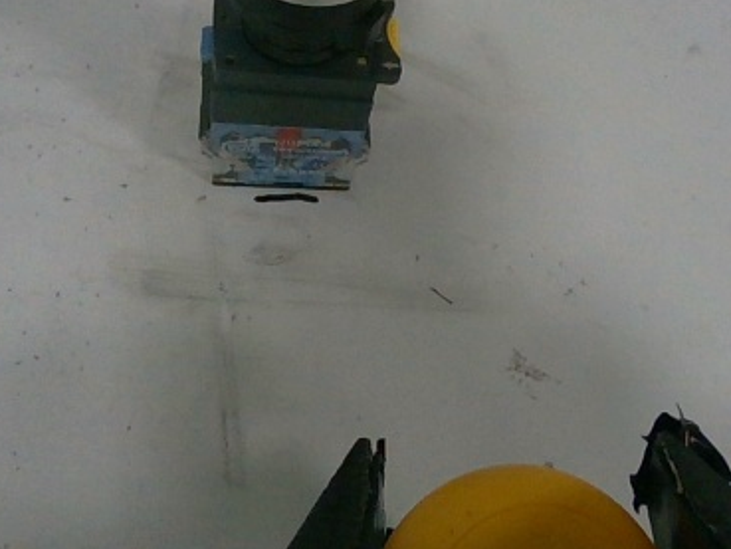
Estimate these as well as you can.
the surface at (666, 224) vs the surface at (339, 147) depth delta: 2.9 cm
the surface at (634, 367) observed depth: 18.3 cm
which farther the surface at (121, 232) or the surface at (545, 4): The surface at (545, 4)
